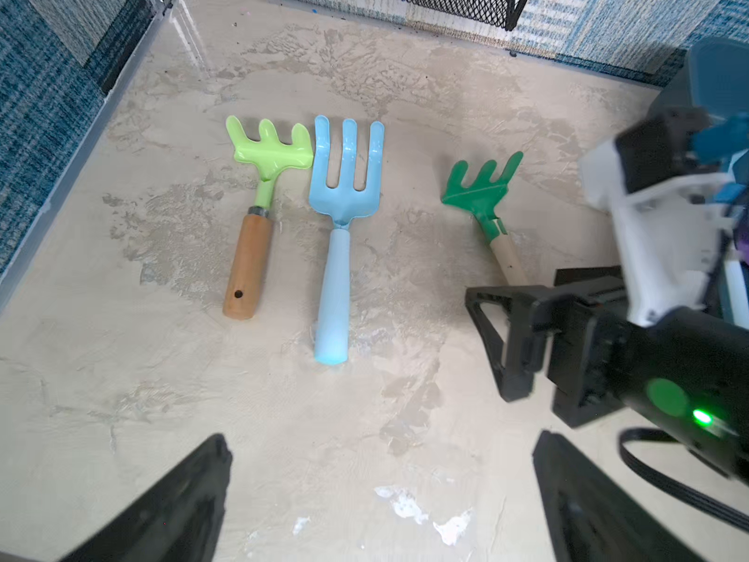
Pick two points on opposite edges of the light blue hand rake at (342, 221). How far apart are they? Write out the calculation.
Real size ~ 20.9 cm
Endpoints: (332, 364), (350, 119)
Size in pixels = sqrt((350 - 332)**2 + (364 - 119)**2) = 246 px
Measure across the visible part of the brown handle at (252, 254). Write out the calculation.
Real size ~ 8.2 cm
Endpoints: (237, 319), (261, 216)
Size in pixels = sqrt((261 - 237)**2 + (319 - 216)**2) = 106 px
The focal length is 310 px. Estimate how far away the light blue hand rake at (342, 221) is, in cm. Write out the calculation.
Depth = focal length * real size / size in pixels = 310 * 20.9 / 246 = 26.3 cm
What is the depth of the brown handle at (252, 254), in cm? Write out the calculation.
Depth = focal length * real size / size in pixels = 310 * 8.2 / 106 = 24.0 cm
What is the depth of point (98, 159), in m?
0.29
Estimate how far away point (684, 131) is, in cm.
13.3
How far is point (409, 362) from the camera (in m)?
0.26
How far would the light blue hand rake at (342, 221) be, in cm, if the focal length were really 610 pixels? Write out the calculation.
Depth = focal length * real size / size in pixels = 610 * 20.9 / 246 = 51.8 cm
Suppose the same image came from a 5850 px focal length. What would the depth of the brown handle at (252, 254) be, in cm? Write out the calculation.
Depth = focal length * real size / size in pixels = 5850 * 8.2 / 106 = 452.5 cm
